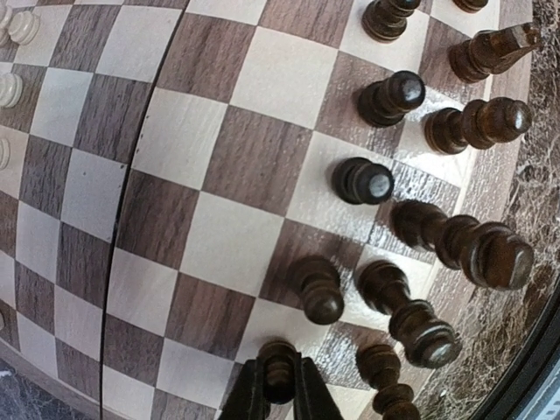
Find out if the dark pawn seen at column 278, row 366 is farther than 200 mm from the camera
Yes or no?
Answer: No.
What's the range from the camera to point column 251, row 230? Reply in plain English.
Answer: The camera is separated from point column 251, row 230 by 101 mm.
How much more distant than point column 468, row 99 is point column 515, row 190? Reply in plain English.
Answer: The depth gap between point column 468, row 99 and the farther point column 515, row 190 is 27 mm.
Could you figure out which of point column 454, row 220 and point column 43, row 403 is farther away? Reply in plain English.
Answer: Of point column 454, row 220 and point column 43, row 403, the one sitting further away is point column 43, row 403.
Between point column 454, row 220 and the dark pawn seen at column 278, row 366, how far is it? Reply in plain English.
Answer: The distance separating the dark pawn seen at column 278, row 366 and point column 454, row 220 is roughly 66 mm.
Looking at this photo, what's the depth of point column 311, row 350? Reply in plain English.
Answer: From the lens, point column 311, row 350 is about 107 mm away.
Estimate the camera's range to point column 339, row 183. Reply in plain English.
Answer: Point column 339, row 183 sits 91 mm from the camera.
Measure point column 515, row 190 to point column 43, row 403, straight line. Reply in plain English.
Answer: From point column 515, row 190 to point column 43, row 403 it is 349 mm.
